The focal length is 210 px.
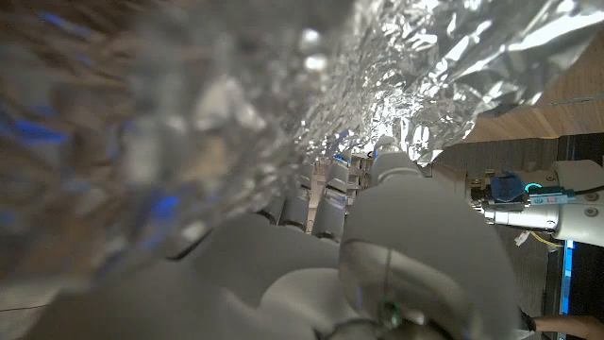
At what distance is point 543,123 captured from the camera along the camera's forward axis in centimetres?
43.6
